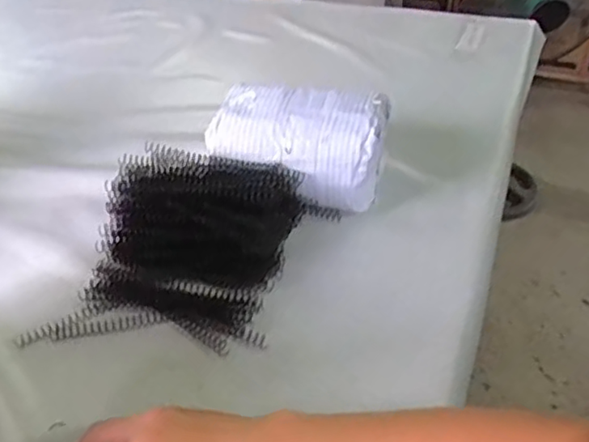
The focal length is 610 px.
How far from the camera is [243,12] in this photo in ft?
3.71

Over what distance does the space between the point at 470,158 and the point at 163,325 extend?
435 mm

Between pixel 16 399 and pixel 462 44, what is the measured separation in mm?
844

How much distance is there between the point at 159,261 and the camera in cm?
58.0

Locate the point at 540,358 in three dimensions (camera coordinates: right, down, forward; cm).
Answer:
(59.1, 33.0, 151.0)

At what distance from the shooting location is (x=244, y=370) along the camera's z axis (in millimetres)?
502

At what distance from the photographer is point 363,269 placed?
23.53 inches

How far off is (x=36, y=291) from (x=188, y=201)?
17.6 cm

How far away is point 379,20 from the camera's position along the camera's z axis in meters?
1.01

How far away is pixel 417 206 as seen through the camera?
0.67 meters

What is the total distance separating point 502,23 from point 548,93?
1.61 metres

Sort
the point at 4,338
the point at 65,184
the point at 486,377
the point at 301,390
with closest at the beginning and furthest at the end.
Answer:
the point at 301,390 < the point at 4,338 < the point at 65,184 < the point at 486,377

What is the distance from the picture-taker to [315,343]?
52.1cm

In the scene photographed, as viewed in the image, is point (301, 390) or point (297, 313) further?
point (297, 313)

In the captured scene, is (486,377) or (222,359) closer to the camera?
(222,359)

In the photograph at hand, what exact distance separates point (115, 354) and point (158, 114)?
44.4cm

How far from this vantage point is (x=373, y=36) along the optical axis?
1008mm

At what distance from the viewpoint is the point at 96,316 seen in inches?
21.41

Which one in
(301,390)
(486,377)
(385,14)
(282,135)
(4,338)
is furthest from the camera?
(486,377)

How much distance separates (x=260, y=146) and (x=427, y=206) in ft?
0.65

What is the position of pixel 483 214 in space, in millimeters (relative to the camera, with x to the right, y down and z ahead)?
(203, -8, 667)

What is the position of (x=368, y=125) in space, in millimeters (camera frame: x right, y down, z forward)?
(73, -95, 602)

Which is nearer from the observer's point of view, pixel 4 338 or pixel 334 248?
pixel 4 338
